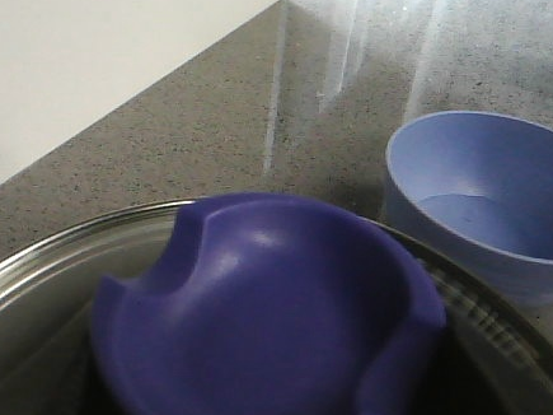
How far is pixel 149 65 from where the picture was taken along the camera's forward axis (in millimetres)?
527

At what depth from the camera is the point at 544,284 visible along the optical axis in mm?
328

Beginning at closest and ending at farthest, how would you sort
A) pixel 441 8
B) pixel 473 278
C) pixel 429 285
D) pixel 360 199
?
pixel 429 285 → pixel 473 278 → pixel 360 199 → pixel 441 8

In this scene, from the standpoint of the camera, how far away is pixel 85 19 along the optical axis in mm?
430

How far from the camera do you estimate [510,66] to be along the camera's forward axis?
2.129 ft

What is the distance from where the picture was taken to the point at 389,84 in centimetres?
59.1

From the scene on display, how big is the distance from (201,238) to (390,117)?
1.469 feet

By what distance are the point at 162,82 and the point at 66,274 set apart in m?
0.389

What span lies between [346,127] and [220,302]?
423mm

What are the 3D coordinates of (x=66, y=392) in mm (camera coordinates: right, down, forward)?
(-27, 24, 82)

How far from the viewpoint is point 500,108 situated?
0.576 meters

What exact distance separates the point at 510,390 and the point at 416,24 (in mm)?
682

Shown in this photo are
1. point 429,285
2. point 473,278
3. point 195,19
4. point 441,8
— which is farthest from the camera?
point 441,8

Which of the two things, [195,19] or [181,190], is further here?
[195,19]

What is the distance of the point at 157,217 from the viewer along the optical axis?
196 mm

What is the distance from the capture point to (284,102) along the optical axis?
54.5 centimetres

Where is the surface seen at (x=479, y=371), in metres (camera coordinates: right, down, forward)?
(0.028, 0.023, 0.089)

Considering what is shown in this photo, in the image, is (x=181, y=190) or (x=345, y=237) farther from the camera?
(x=181, y=190)

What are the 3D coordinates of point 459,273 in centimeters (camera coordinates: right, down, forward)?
(5.4, 1.9, 18.6)

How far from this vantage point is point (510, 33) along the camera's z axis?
71.9 cm

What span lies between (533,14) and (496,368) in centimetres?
78.5

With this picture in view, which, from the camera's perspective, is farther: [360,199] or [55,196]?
[360,199]

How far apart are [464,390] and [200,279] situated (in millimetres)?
49
